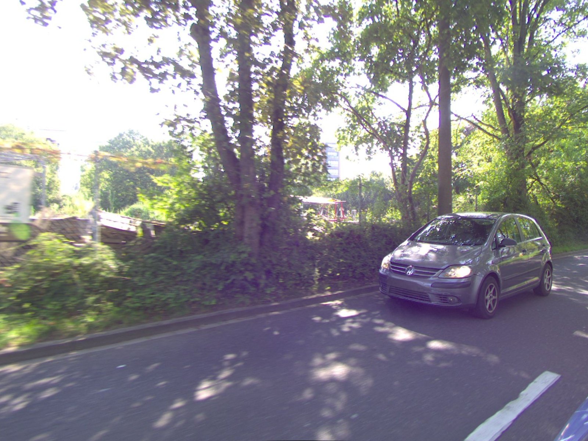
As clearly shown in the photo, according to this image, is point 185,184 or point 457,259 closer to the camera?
point 457,259

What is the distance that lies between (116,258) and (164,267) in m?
0.70

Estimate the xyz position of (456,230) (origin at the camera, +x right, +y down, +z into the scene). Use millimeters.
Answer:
(3386, 205, 7497)

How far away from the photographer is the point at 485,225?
7.88 m

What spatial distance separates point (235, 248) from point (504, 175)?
39.2 ft

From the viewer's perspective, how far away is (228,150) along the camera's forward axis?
20.6 ft

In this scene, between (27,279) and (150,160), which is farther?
(150,160)

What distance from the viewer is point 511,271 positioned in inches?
222

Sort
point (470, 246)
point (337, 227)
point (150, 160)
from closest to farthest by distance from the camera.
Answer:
point (470, 246) < point (150, 160) < point (337, 227)

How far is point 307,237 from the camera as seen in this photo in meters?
7.84

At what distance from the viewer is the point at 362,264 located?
7.83 meters

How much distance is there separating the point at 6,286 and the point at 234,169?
342 cm

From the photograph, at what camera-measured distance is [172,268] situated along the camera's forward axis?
5801 millimetres

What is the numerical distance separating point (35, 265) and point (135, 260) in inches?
48.8

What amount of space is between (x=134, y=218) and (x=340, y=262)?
154 inches

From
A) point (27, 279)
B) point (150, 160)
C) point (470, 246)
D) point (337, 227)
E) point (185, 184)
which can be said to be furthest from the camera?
point (337, 227)

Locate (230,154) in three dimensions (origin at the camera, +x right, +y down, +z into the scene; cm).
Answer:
(-108, -110, 630)

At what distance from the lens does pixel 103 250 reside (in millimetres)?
5747

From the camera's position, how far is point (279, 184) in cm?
678

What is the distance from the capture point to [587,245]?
1743cm

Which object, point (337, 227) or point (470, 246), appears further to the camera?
point (337, 227)

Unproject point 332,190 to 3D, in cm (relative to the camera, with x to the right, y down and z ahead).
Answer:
(88, -66, 839)

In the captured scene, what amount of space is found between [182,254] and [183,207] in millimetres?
1027
